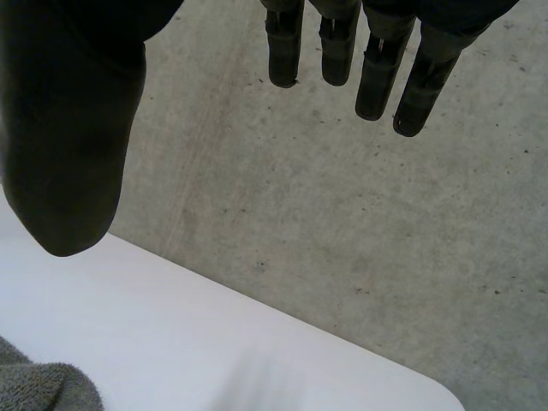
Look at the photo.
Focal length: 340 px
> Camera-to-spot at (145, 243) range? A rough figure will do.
75 cm
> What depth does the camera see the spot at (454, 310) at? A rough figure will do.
65 cm
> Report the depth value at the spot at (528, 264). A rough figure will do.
62 cm
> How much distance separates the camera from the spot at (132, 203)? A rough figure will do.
75 cm
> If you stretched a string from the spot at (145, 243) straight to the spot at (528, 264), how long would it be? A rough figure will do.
77 cm
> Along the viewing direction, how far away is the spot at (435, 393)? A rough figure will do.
61 cm
